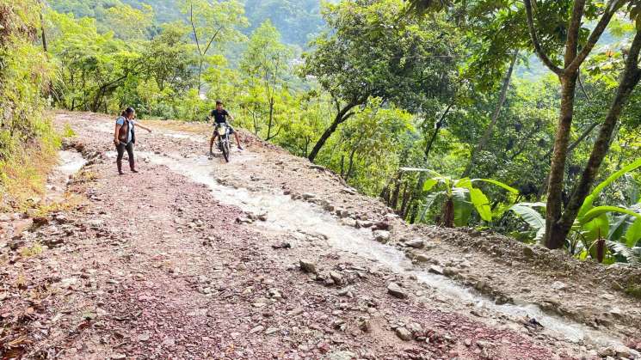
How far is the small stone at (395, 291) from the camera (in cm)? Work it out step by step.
Endpoints: (388, 284), (406, 297)
Actual size: about 25.9 cm
Size in the image = sqrt((406 - 388)^2 + (297 - 284)^2) = 22 px
Focal length: about 380 px
Depth = focal length * actual size / size in the image = 380 * 25.9 / 22 = 447.4 cm
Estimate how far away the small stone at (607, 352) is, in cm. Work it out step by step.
Endpoints: (597, 353), (615, 352)
Actual size: about 16.1 cm
Size in the image = sqrt((615 - 597)^2 + (353 - 352)^2) = 18 px
Depth = focal length * actual size / size in the image = 380 * 16.1 / 18 = 339.9 cm
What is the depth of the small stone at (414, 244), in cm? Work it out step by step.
Endpoints: (404, 243), (425, 243)
Actual size: about 32.3 cm
Size in the image = 425 - 404 = 21 px
Depth = focal length * actual size / size in the image = 380 * 32.3 / 21 = 584.5 cm
